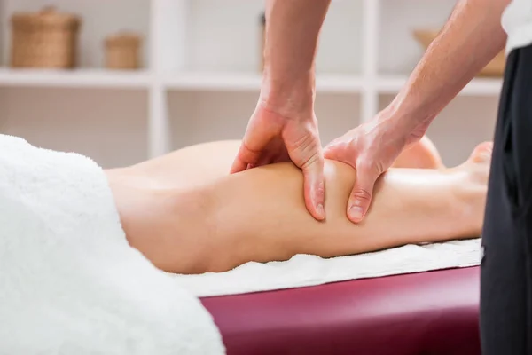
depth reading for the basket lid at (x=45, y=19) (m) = 2.98
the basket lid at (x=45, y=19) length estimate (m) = 0.21
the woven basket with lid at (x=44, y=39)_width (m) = 0.21
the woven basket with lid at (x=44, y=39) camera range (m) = 2.99
